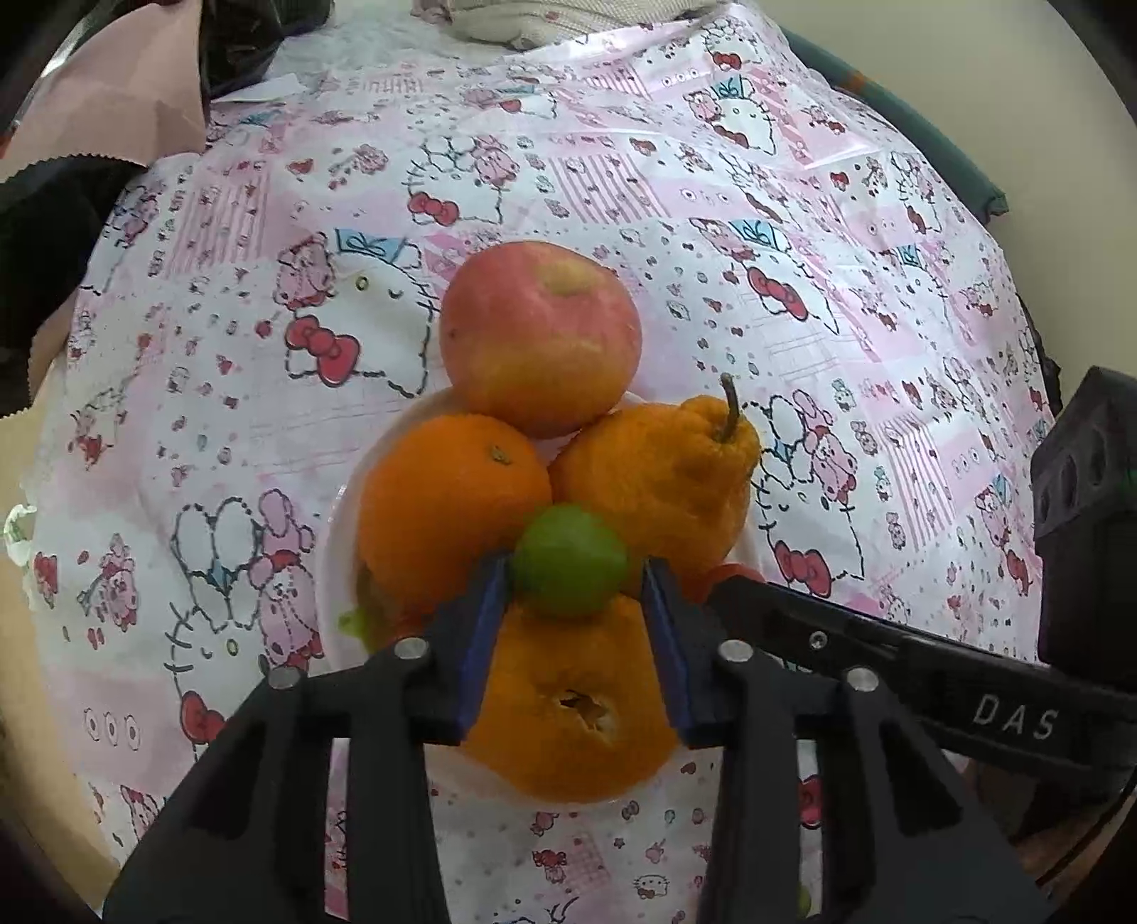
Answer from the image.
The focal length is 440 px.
Input: With y measured upward from the image's bottom edge, which of the red apple or the small green fruit near (569, 559) comes first when sorting by y descending?
Output: the red apple
Input: In standard image coordinates, where y grows downward, which of the small green fruit near (569, 559) or the red apple has the larger y value?
Output: the small green fruit
